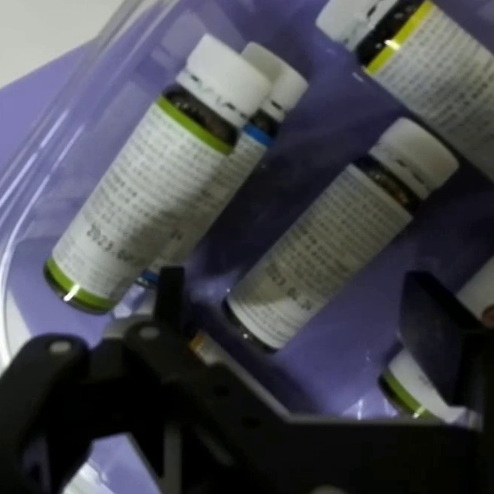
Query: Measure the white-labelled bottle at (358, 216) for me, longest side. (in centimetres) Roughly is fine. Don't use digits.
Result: eight centimetres
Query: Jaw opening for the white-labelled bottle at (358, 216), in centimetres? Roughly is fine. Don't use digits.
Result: two centimetres
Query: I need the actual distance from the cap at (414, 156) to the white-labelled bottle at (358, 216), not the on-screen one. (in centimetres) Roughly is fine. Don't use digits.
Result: two centimetres
